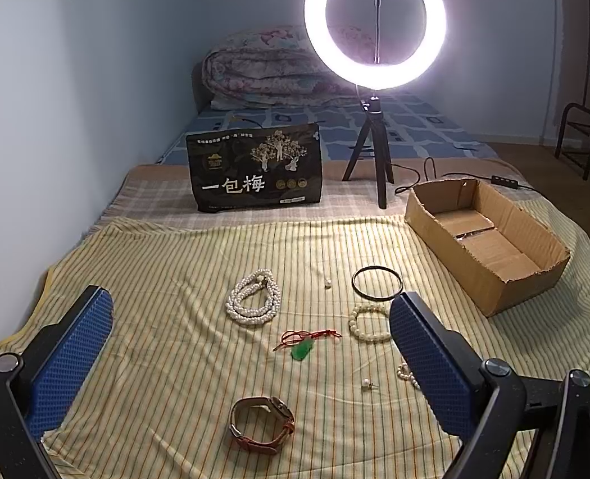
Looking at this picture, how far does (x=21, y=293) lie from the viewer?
1.227ft

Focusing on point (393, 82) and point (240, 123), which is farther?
point (240, 123)

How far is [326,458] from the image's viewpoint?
27.2 cm

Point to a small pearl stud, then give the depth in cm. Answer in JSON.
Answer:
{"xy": [367, 383], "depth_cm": 33.8}

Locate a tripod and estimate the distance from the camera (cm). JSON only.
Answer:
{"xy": [375, 119], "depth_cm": 60.4}

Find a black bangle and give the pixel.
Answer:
(377,284)

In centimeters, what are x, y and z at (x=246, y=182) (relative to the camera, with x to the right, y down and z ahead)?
(-8.6, -10.1, 60.7)

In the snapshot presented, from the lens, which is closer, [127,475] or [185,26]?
[127,475]

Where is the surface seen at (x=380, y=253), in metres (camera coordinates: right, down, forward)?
(0.130, 0.023, 0.520)

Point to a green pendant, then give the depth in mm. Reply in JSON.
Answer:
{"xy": [305, 343], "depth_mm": 383}

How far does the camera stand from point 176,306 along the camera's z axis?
42.1 cm

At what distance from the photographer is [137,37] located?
70.3 centimetres

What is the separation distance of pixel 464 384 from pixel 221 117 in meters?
1.278

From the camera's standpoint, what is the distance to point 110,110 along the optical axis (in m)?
0.620

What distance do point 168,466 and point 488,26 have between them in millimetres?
2271

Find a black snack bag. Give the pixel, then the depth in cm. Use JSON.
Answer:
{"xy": [255, 172], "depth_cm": 60.2}

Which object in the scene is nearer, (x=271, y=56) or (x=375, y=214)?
(x=375, y=214)

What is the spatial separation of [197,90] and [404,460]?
139.2cm

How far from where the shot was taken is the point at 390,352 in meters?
0.370

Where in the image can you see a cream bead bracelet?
(364,324)

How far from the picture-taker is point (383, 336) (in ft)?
1.262

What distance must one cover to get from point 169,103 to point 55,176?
0.615m

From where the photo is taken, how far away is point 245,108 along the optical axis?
1295 mm
